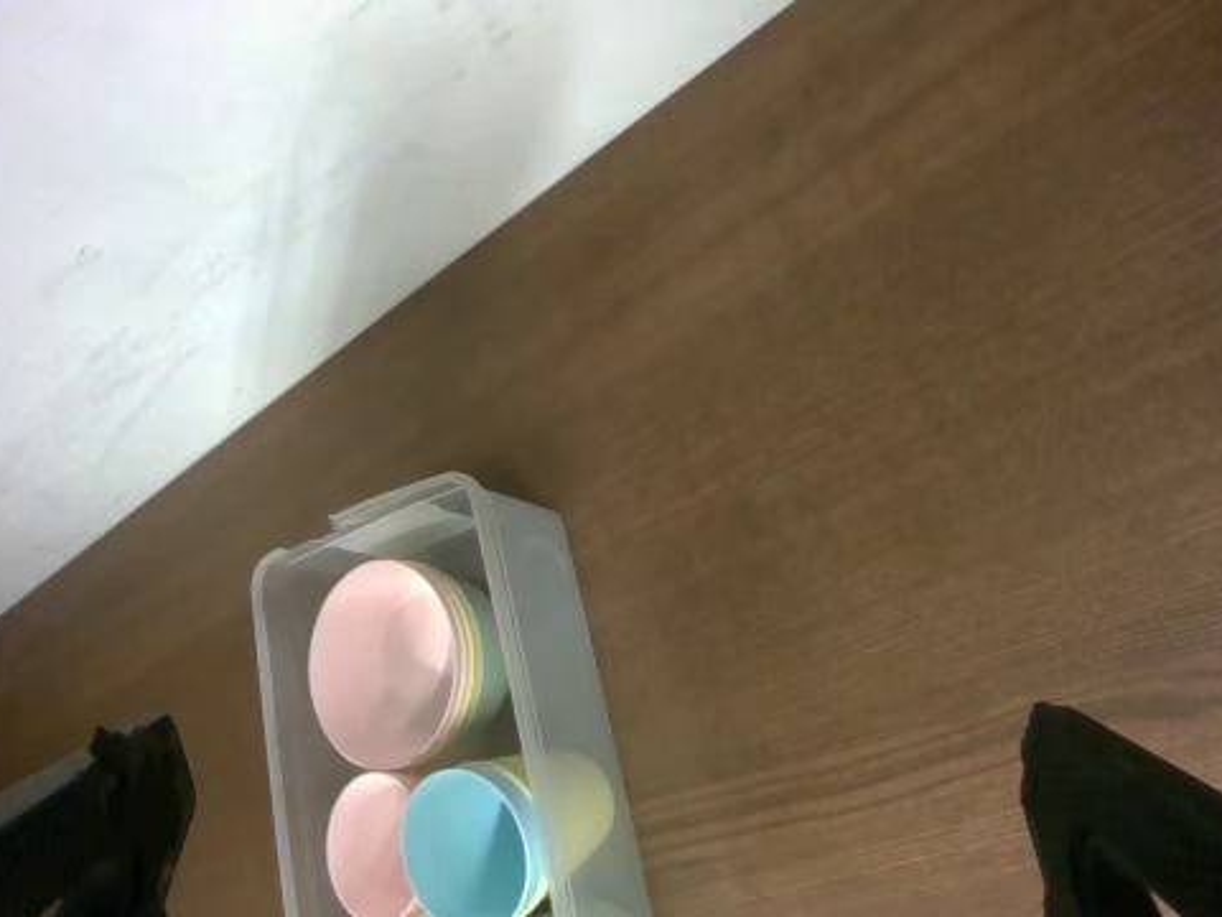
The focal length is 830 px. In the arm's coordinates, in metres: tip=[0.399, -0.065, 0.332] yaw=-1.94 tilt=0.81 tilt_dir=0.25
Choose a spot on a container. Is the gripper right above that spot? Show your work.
Container: pixel (548, 640)
Where the gripper would land: (976, 660)
Offset right in the image: about -0.204 m
Offset up in the image: about 0.008 m
Image right, in the arm's axes = (cos(yaw), sin(yaw)) = (cos(-1.94), sin(-1.94)) = (-0.361, -0.933)
Image up, in the arm's axes = (-sin(yaw), cos(yaw)) = (0.933, -0.361)
Move = offset right * image right + offset up * image up = -0.204 * (-0.361, -0.933) + 0.008 * (0.933, -0.361) = (0.081, 0.187) m
New position = tip + move = (0.399, -0.065) + (0.081, 0.187) = (0.480, 0.122) m
Length of the move = sqrt(0.081^2 + 0.187^2) = 0.204 m
Lined up (within 0.02 m)? 0.204 >= 0.02, so no
